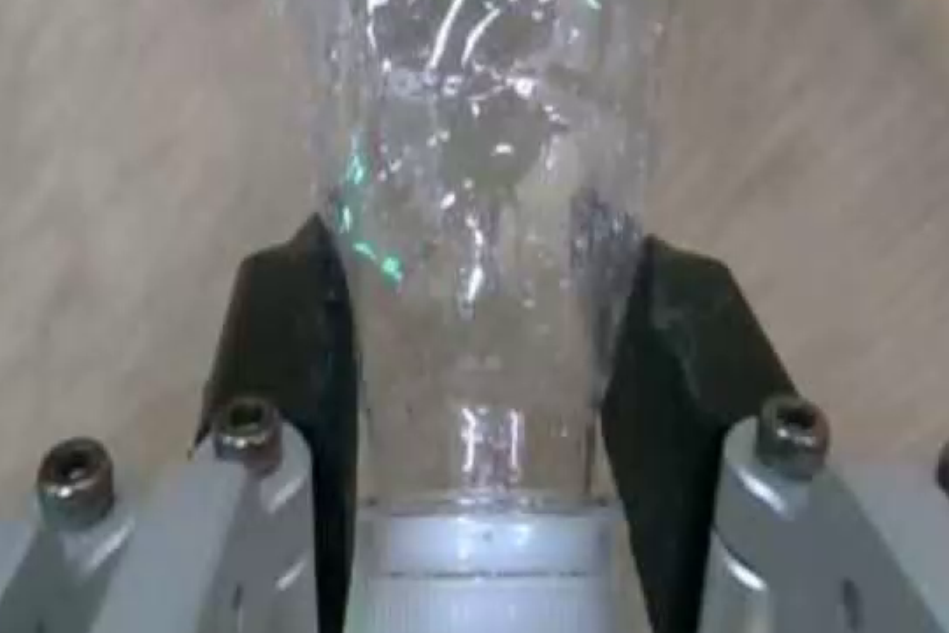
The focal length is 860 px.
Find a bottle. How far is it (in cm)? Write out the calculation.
Pixel: (499, 300)
Opposite edges: (320, 191), (647, 180)
Size in pixels = sqrt((647 - 320)^2 + (191 - 180)^2) = 327 px
True size ≈ 4.1 cm
Depth = focal length * true size / size in pixels = 860 * 4.1 / 327 = 10.8 cm
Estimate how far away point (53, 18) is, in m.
0.201
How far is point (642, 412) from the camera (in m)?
0.103
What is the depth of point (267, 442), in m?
0.084
